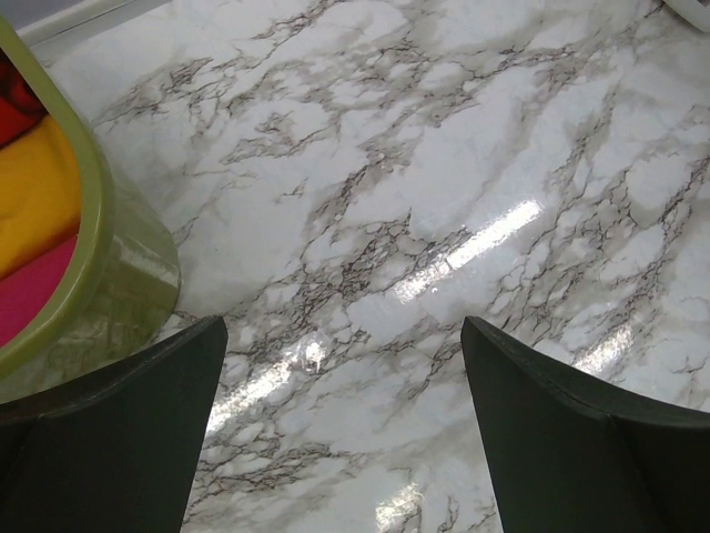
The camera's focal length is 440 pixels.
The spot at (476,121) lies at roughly 15.0 inches from the camera.
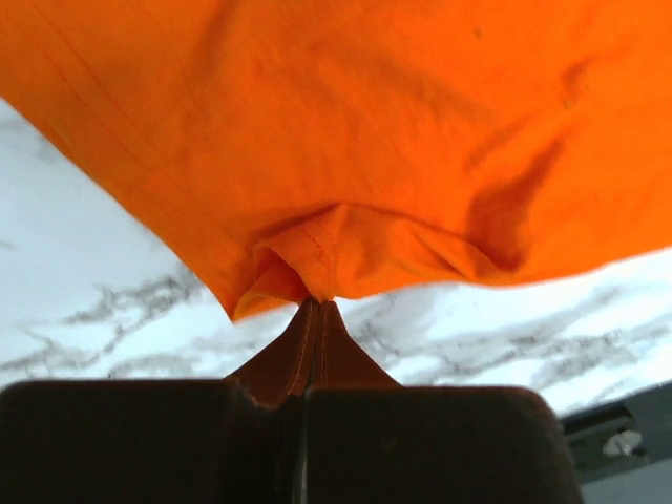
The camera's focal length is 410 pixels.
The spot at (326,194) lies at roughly 6.3 inches from the camera.
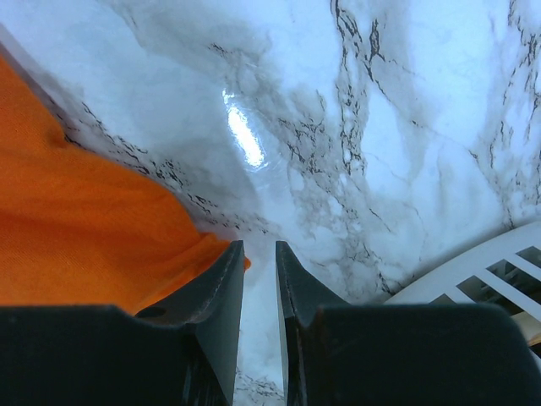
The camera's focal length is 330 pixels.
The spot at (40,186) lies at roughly 4.8 inches from the camera.
